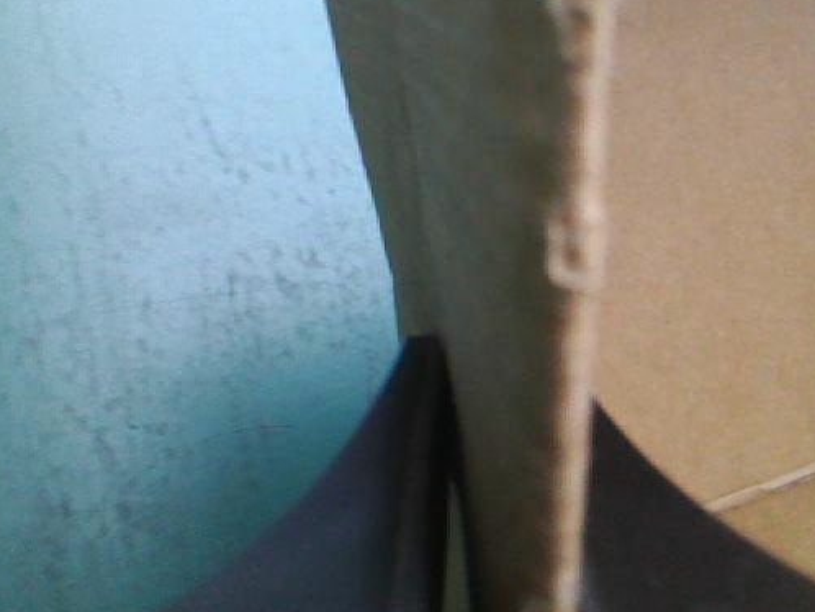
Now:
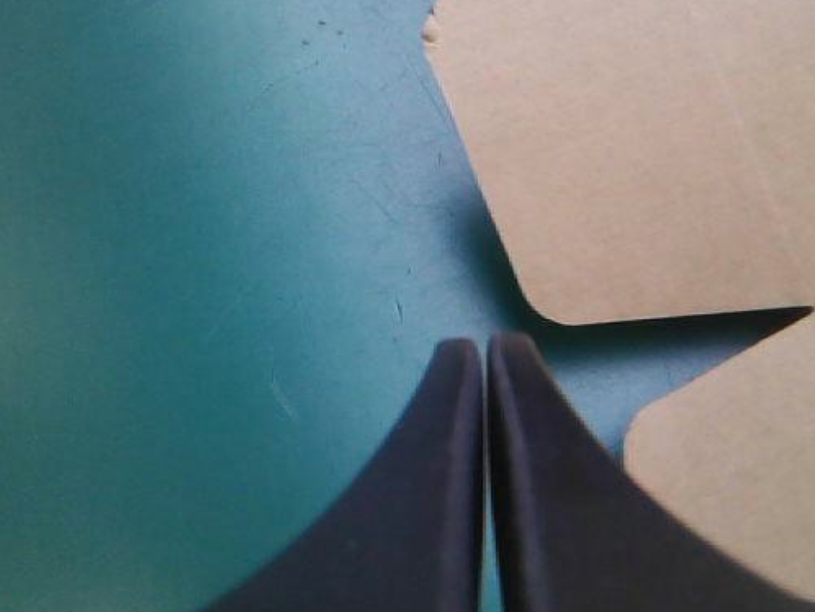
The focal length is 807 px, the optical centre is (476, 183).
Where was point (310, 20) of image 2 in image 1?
out of view
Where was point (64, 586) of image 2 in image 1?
out of view
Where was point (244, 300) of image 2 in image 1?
out of view
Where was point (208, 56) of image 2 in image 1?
out of view
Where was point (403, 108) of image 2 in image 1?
out of view
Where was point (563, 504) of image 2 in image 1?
on the gripper
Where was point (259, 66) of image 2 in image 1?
out of view
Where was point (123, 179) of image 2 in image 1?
out of view
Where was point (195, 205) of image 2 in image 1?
out of view
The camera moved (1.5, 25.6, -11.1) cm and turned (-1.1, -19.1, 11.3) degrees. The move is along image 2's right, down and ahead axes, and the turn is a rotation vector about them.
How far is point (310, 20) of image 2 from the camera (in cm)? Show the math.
In image 1: out of view, so can't triangulate
Depth by eye ≈ 39.1 cm
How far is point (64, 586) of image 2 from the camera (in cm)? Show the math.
In image 1: out of view, so can't triangulate
Depth by eye ≈ 27.9 cm
